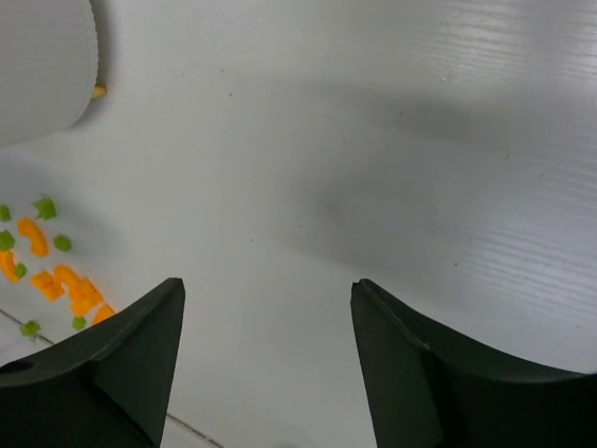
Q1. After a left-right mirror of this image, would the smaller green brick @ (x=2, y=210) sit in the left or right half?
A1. right

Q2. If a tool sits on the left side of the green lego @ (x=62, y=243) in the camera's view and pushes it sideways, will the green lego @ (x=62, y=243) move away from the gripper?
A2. no

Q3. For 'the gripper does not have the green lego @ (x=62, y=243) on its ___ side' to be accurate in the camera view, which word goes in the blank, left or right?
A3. right

